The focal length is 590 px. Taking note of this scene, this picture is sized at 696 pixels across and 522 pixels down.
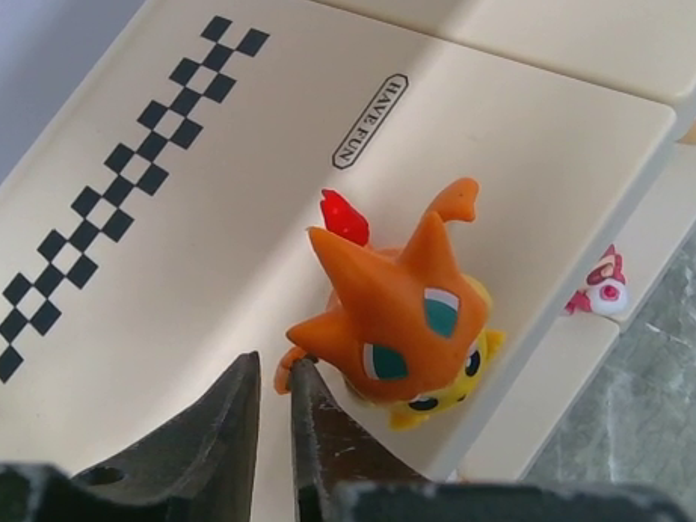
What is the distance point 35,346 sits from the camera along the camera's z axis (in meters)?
0.230

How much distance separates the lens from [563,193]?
0.184 meters

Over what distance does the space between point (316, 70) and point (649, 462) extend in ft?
0.951

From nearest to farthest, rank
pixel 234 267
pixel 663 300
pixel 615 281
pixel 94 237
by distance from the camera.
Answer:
pixel 234 267 < pixel 94 237 < pixel 615 281 < pixel 663 300

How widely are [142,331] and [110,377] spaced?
0.021 metres

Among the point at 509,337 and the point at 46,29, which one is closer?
the point at 509,337

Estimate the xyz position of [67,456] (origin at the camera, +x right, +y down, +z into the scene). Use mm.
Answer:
(-103, 72, 204)

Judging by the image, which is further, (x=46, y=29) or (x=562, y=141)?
(x=46, y=29)

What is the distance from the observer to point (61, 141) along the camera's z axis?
0.276 metres

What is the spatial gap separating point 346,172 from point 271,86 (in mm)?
59

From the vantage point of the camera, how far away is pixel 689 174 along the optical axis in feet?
1.264

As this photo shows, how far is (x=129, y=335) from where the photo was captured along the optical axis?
0.218 m

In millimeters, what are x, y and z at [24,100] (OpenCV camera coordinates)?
(-232, -116, 412)

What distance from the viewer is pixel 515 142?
19.7 cm

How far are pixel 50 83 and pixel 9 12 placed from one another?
54mm

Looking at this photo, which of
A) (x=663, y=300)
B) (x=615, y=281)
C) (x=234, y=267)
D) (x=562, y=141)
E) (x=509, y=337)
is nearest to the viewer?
(x=509, y=337)

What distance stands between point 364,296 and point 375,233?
8.4 cm

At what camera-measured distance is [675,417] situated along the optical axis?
0.354m

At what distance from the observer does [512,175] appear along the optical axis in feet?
0.630

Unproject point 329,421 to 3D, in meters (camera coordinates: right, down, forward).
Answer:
(-0.003, 0.028, 0.100)

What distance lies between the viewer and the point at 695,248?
1.280 ft

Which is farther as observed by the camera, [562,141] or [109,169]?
[109,169]

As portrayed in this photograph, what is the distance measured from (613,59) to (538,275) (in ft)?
0.251
